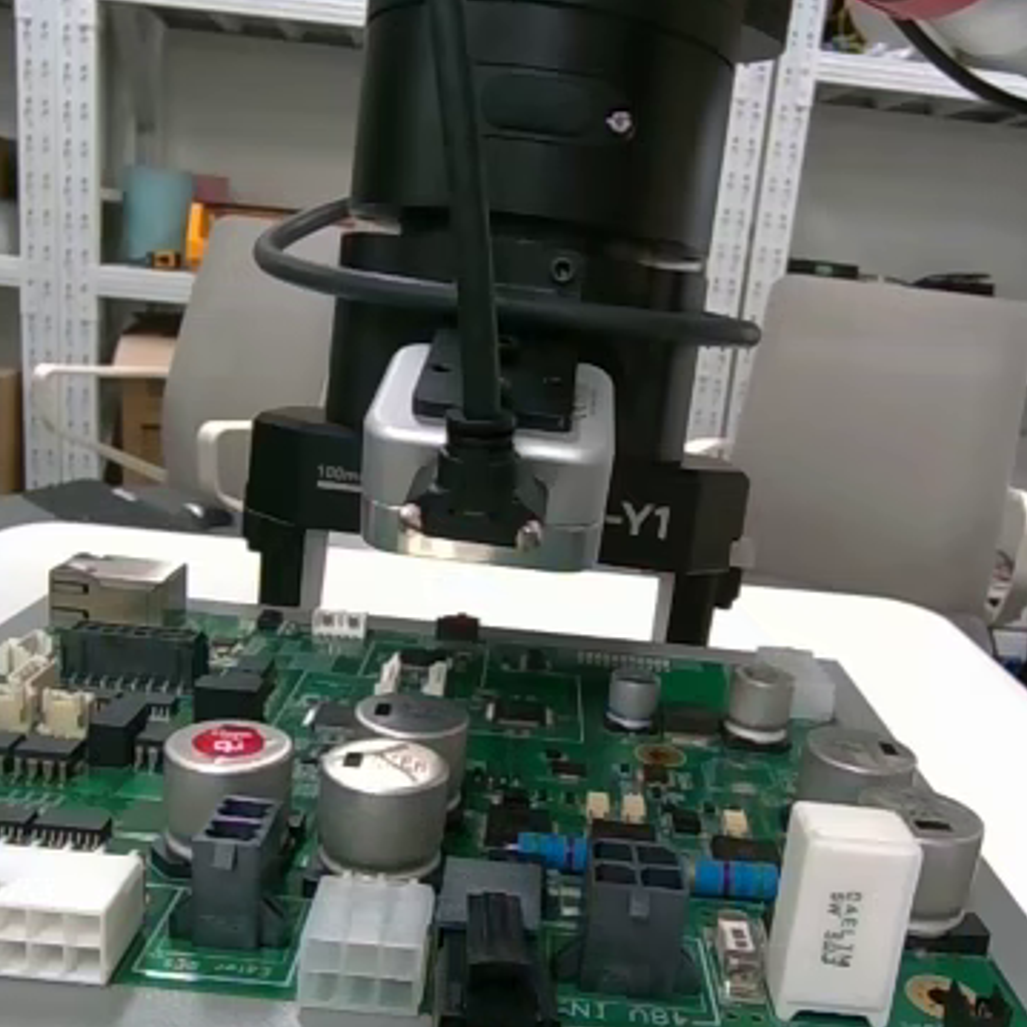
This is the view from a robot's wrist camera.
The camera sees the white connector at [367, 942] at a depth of 13cm.
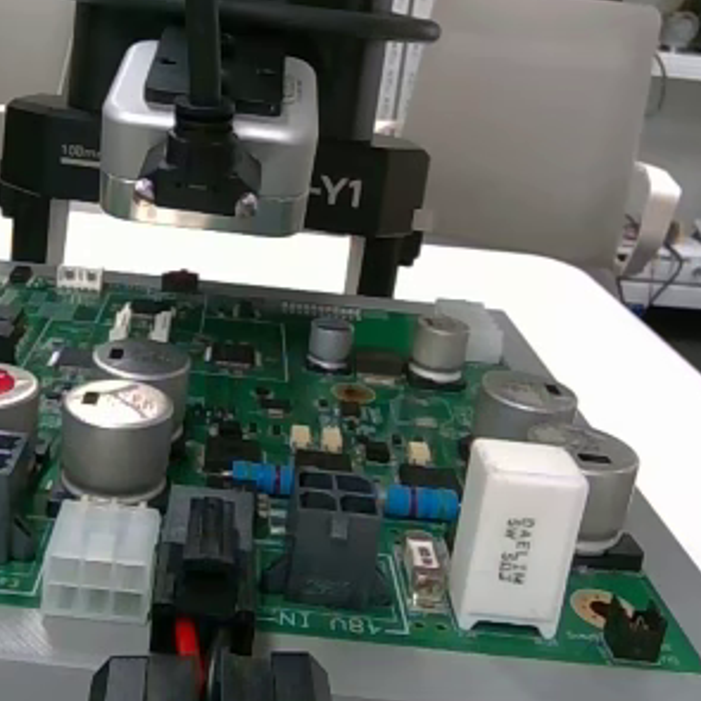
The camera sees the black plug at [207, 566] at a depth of 12cm.
